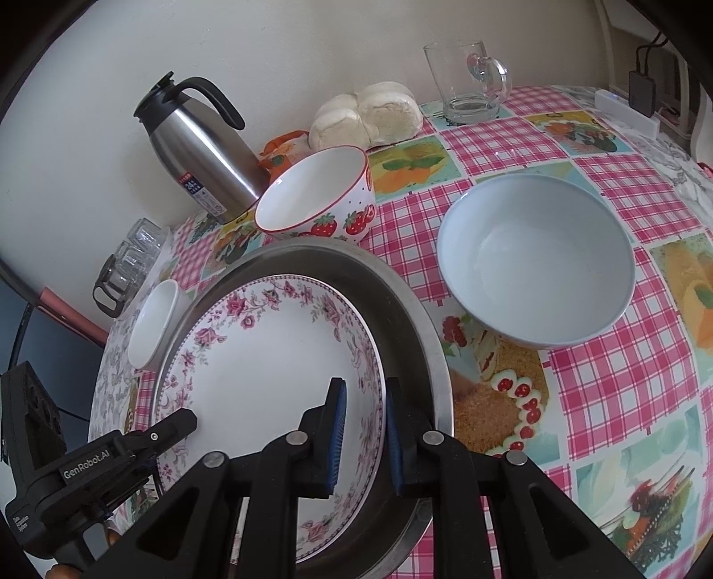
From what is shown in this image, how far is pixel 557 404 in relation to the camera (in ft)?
0.396

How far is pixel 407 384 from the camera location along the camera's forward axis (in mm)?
115

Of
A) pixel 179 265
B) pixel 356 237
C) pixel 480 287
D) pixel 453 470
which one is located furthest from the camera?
pixel 179 265

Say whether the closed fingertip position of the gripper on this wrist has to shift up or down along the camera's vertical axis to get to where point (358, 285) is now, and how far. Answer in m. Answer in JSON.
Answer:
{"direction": "up", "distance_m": 0.052}

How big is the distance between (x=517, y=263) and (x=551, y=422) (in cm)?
9.6

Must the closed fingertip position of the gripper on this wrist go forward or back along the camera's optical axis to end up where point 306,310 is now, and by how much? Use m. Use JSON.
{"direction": "forward", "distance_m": 0.039}

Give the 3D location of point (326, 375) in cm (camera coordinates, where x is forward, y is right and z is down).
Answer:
(15.7, -2.0, 3.6)

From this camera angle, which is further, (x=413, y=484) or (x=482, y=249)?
(x=482, y=249)

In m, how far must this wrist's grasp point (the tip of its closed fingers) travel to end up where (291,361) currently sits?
0.065

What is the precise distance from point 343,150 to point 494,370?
0.741ft

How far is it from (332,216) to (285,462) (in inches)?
6.60

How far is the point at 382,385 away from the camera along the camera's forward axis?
0.110 metres

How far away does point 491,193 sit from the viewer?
0.477ft

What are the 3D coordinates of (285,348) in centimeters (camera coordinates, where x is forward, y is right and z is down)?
(17.8, -5.1, 2.3)

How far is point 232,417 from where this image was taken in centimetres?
17.3

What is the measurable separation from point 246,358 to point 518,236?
0.206 m

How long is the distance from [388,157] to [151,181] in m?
0.570

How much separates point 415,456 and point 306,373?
0.105 metres

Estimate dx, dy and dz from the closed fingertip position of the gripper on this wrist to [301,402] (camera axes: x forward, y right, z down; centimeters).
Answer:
(3.3, -3.9, 1.9)

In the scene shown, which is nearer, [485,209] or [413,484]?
[413,484]

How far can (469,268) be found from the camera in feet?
0.478

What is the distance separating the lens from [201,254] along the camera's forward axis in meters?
0.386

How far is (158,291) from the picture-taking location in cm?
27.5

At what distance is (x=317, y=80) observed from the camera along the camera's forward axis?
338mm

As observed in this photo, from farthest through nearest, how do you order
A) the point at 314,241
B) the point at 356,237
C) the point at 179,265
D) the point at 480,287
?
the point at 179,265 > the point at 356,237 > the point at 314,241 > the point at 480,287

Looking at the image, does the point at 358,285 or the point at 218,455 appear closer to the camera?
the point at 218,455

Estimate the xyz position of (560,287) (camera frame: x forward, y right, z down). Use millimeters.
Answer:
(127, 115, -15)
